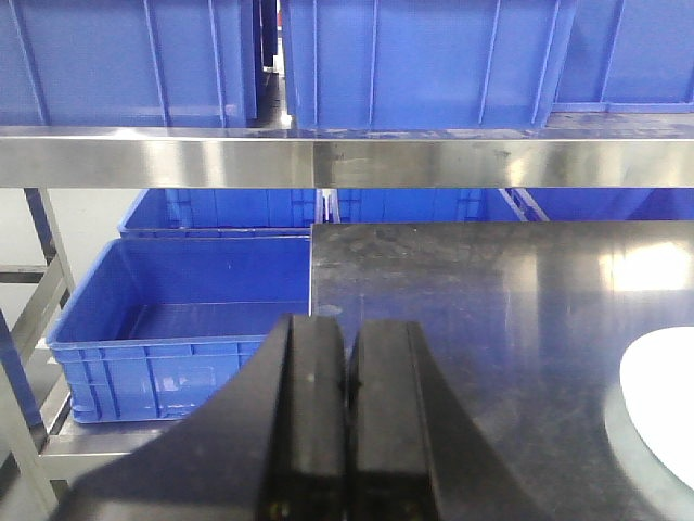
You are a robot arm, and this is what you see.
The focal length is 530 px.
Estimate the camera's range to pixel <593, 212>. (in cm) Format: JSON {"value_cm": 114.0}
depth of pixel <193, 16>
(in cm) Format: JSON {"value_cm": 56.7}
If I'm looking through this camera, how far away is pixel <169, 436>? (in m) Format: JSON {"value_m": 0.072}
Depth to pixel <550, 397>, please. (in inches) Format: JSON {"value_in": 15.5}
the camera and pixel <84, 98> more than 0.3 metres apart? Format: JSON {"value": true}
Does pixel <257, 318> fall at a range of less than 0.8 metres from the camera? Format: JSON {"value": false}
